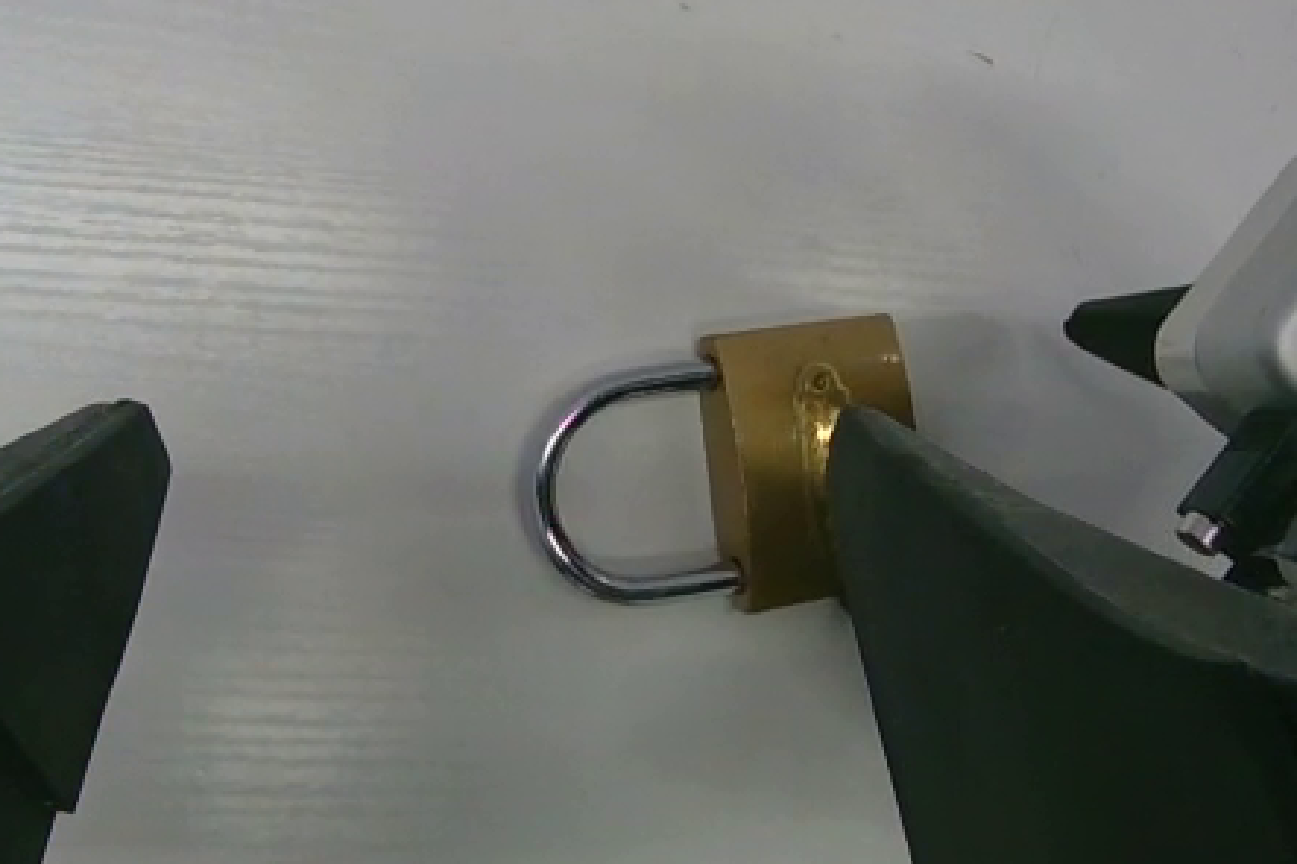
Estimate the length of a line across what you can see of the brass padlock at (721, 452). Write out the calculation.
Real size ≈ 6.5 cm
Edge pixels: (708, 339), (740, 606)
Apparent size = √((740 - 708)² + (606 - 339)²) = 269 px
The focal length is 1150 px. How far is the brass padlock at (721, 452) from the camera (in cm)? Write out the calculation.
Depth = focal length · real size / apparent size = 1150 · 6.5 / 269 = 27.8 cm
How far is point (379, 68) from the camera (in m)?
0.264
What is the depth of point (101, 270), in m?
0.243
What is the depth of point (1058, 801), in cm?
8.5
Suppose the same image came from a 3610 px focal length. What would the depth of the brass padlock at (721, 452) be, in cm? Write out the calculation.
Depth = focal length · real size / apparent size = 3610 · 6.5 / 269 = 87.2 cm
